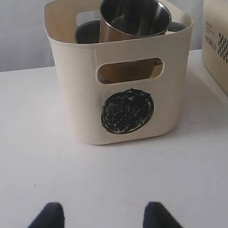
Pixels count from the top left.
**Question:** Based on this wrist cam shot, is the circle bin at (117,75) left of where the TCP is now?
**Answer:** No.

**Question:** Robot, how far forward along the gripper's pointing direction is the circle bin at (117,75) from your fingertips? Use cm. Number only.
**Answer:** 30.1

